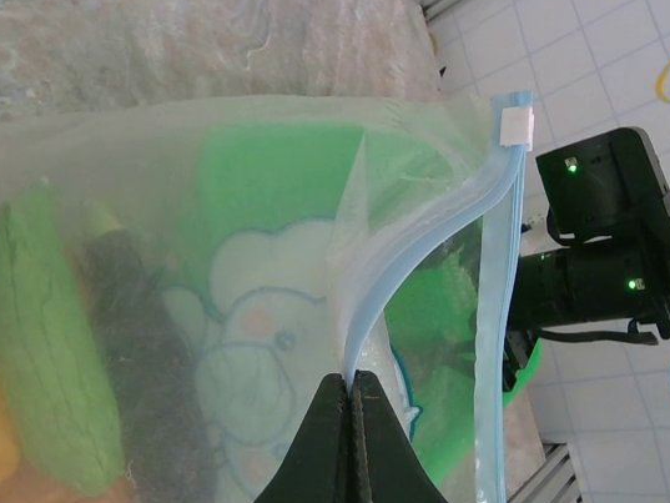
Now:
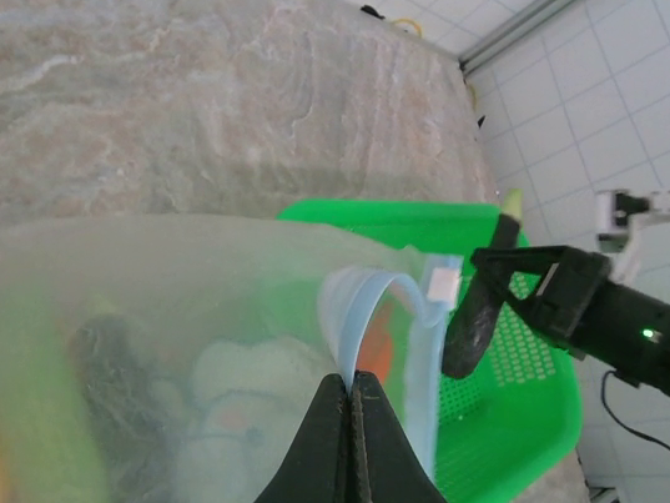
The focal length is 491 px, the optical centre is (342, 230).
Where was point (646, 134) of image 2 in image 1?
[614, 89]
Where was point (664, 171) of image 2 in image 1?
hidden
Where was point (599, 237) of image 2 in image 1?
moved
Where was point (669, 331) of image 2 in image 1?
moved
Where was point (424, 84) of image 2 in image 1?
[388, 24]
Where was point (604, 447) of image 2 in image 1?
[557, 405]
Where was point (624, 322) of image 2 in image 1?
moved
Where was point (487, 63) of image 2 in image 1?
[450, 9]
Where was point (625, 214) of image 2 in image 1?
moved
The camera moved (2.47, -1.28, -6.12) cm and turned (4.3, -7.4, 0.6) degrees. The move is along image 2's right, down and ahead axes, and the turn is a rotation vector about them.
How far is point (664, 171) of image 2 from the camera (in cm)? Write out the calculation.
Same point in image 1: hidden, so can't triangulate
Depth ≈ 67.6 cm
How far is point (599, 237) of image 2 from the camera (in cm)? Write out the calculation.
Same point in image 1: it moved, so can't triangulate
Depth ≈ 35.8 cm
